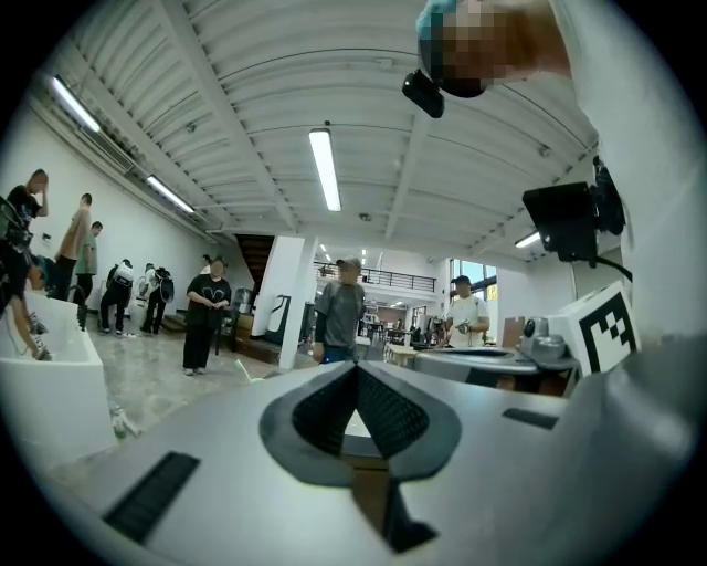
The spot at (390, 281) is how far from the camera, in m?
~4.321 m

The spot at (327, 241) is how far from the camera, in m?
~3.041 m

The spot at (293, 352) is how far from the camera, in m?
~2.581 m

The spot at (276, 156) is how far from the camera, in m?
~1.529 m

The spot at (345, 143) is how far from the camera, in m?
~1.348 m

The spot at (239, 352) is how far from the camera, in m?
~2.517 m

